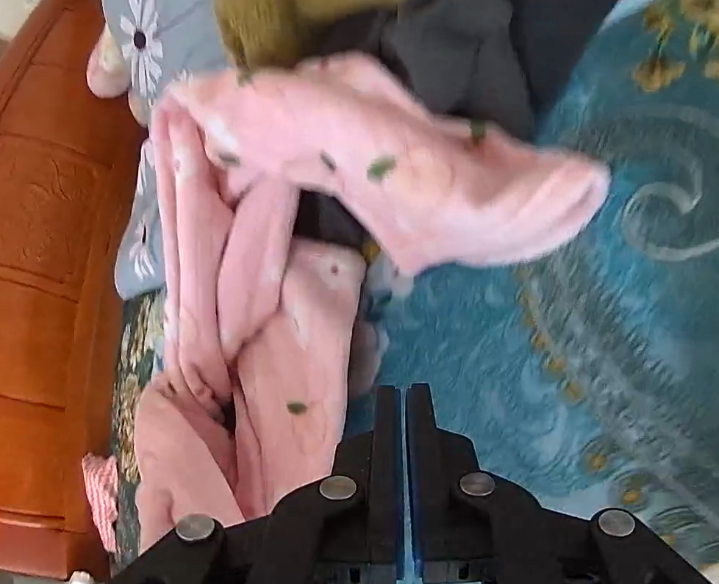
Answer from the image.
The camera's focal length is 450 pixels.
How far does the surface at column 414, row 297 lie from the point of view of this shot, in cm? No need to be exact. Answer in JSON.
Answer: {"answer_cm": 32}
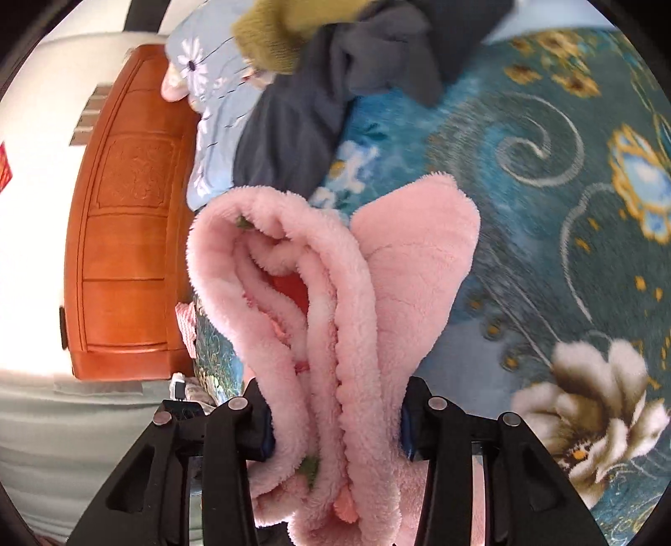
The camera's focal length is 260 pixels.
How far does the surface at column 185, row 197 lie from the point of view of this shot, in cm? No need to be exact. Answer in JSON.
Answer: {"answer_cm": 91}
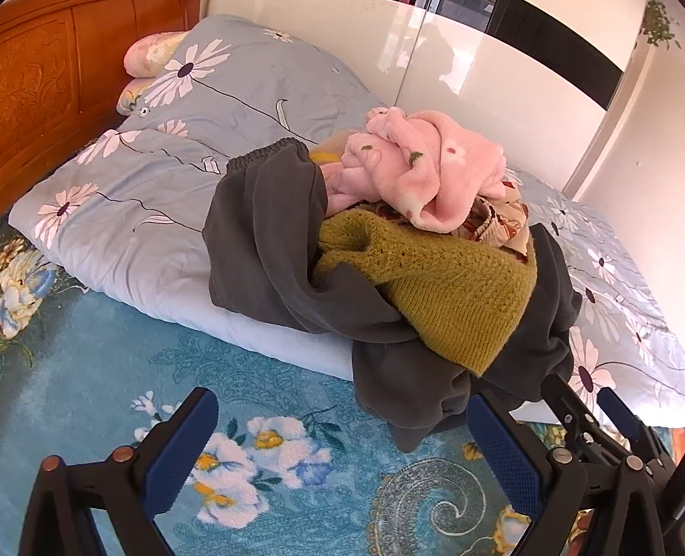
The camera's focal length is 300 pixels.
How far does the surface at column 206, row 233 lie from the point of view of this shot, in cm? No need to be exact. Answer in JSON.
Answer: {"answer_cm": 32}
